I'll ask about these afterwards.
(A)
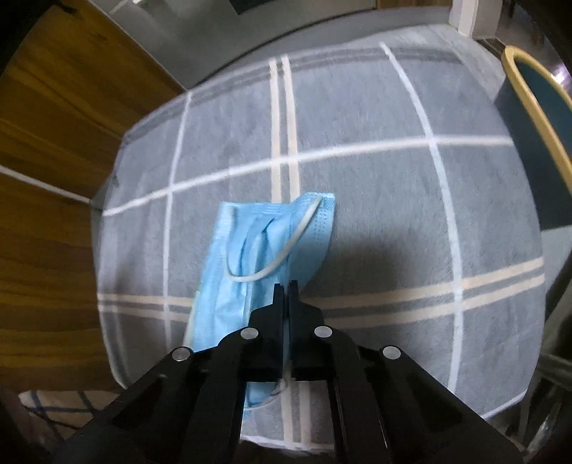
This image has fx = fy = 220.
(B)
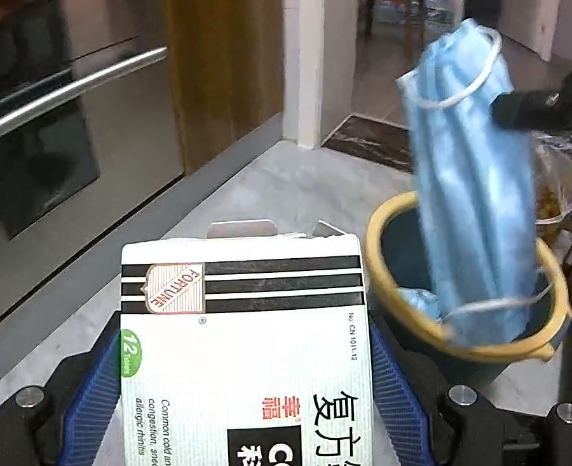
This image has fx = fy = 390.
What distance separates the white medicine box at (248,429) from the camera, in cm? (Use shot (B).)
Around 8.9 cm

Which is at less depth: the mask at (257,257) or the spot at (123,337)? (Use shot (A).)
The mask at (257,257)

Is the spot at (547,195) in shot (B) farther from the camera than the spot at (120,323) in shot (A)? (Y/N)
Y

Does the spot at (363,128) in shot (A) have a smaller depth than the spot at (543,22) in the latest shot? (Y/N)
Y

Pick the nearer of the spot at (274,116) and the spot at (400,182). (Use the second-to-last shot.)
The spot at (400,182)

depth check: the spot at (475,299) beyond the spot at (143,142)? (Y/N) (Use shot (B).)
N

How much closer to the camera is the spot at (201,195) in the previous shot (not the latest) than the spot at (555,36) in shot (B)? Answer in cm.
230.4 cm

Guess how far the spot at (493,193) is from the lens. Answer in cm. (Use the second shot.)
Around 16.8 cm

